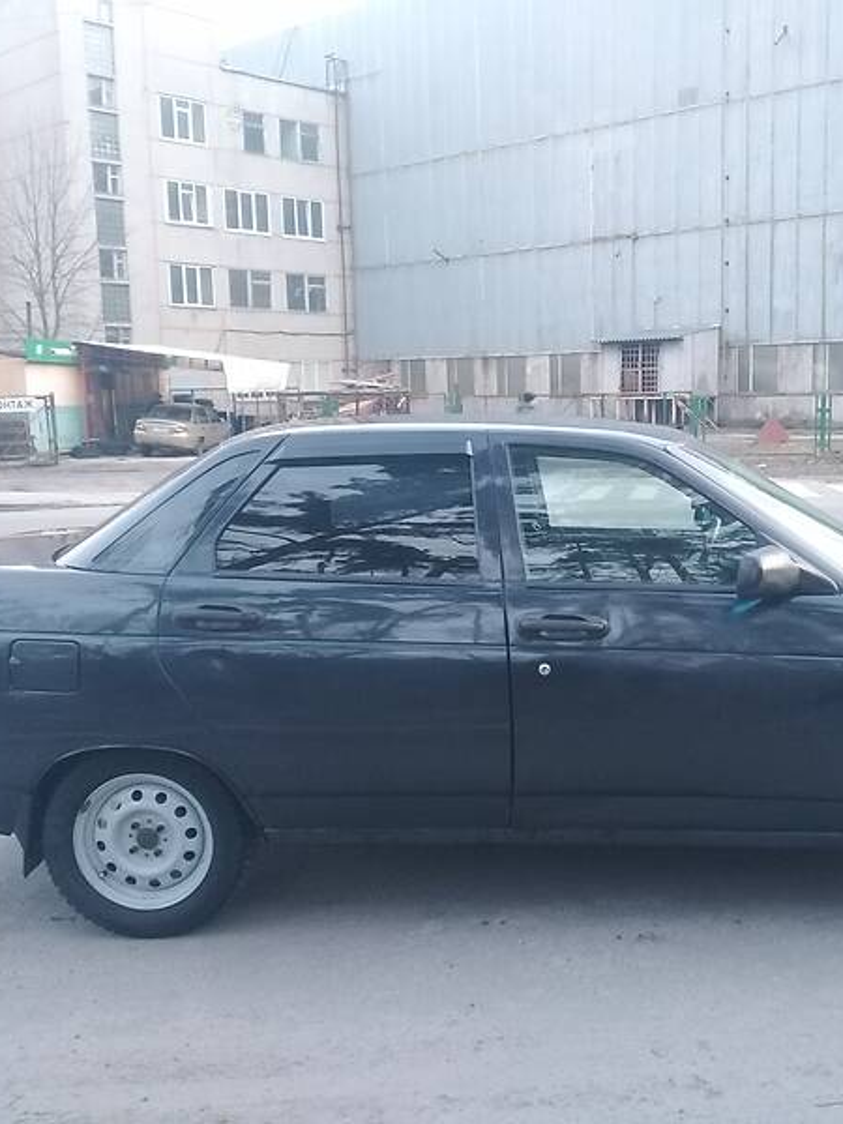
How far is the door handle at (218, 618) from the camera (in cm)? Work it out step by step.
Edge pixels: (173, 617), (263, 620)
Physical size ≈ 23.4 cm
Size in pixels = sqrt((263 - 173)^2 + (620 - 617)^2) = 90 px
Focal length ≈ 1130 px
Distance = focal length * physical size / size in pixels = 1130 * 23.4 / 90 = 293.8 cm
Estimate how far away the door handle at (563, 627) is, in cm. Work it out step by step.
Edge pixels: (517, 628), (609, 628)
Physical size ≈ 23.8 cm
Size in pixels = 609 - 517 = 92 px
Distance = focal length * physical size / size in pixels = 1130 * 23.8 / 92 = 292.3 cm
